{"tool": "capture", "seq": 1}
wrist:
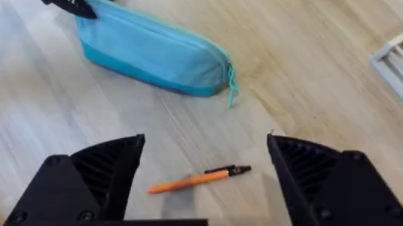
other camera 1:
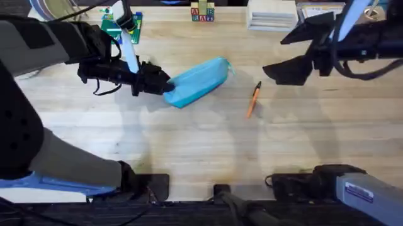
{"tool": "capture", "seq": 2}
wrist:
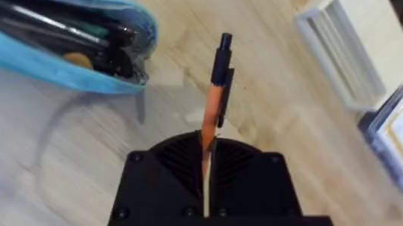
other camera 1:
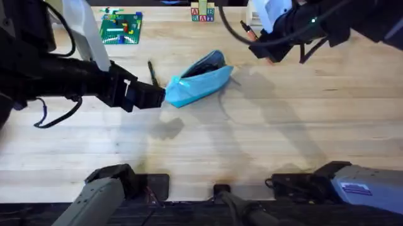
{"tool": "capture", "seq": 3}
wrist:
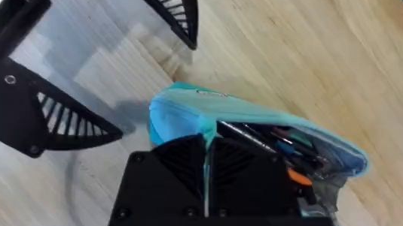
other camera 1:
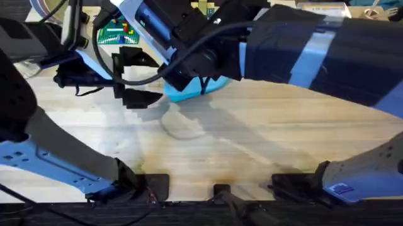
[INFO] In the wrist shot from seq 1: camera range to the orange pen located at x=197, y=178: 37.7cm
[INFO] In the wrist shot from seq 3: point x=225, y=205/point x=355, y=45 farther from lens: point x=355, y=45
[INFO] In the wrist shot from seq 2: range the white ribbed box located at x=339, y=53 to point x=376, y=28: 5.6cm
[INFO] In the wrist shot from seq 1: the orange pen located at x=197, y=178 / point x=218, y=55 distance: 16.8cm
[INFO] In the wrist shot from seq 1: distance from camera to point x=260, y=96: 41.6cm
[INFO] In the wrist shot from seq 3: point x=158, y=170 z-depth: 13.7cm
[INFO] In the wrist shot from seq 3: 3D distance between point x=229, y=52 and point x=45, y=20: 21.0cm
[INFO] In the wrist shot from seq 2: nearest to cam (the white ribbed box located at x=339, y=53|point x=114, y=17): point x=114, y=17
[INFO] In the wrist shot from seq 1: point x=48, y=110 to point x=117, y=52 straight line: 14.1cm
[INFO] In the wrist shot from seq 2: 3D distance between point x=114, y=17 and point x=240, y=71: 18.2cm
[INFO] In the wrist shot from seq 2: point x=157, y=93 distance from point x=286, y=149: 21.9cm
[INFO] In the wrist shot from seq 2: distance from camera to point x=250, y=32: 39.1cm
